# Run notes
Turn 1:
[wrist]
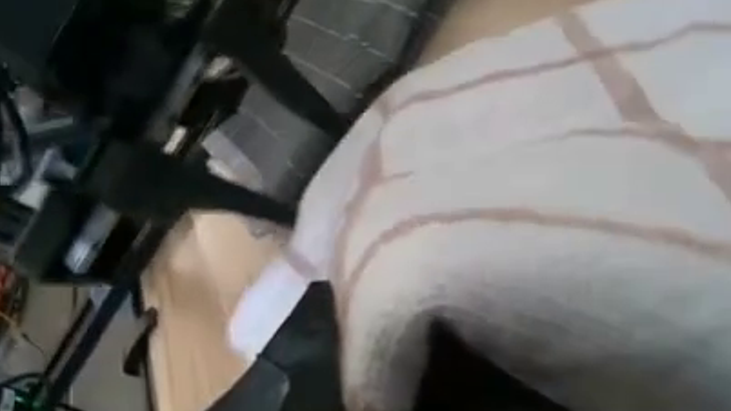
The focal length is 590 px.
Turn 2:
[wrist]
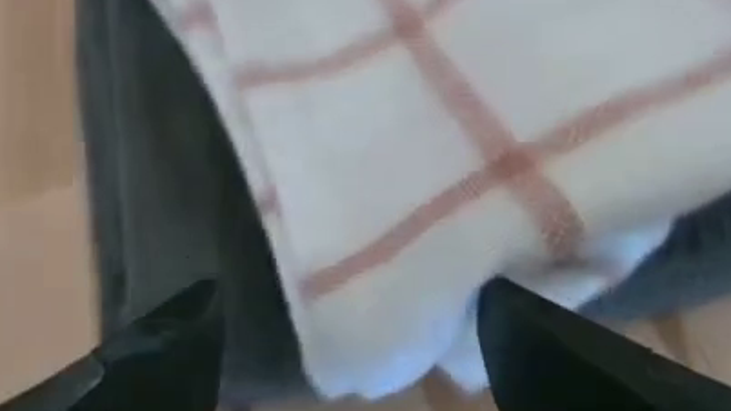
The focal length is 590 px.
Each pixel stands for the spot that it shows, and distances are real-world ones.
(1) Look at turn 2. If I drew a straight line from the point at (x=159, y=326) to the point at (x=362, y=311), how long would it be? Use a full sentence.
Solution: distance from the point at (x=159, y=326) to the point at (x=362, y=311) is roughly 6.1 centimetres
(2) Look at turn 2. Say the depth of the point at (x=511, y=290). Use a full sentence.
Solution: Measured from the camera, the point at (x=511, y=290) is 10.0 centimetres away.
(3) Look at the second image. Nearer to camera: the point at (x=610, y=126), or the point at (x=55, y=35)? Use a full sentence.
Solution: When the point at (x=610, y=126) and the point at (x=55, y=35) are compared by distance to the camera, the closer is the point at (x=610, y=126).
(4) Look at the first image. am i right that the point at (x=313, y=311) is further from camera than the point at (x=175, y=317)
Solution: No.
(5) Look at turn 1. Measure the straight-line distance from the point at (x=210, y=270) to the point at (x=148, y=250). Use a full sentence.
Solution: The straight-line distance between the point at (x=210, y=270) and the point at (x=148, y=250) is 18.0 centimetres.
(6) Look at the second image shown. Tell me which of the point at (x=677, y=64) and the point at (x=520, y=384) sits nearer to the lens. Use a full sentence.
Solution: Looking at the point at (x=677, y=64) and the point at (x=520, y=384), the camera sits closer to the point at (x=520, y=384).
